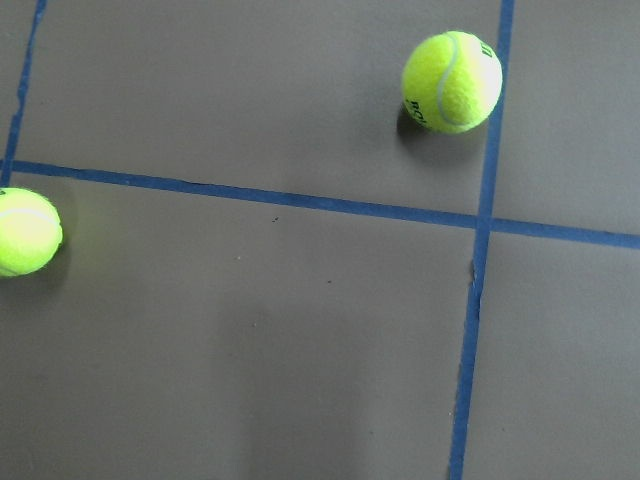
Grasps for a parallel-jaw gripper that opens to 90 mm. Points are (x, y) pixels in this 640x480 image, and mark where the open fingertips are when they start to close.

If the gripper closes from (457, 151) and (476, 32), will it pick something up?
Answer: Yes

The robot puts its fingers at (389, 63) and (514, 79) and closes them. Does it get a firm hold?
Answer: Yes

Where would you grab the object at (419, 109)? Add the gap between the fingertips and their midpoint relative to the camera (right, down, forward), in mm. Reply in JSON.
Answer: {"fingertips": [[389, 70], [511, 106]], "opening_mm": 89, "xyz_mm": [90, -106, 327]}

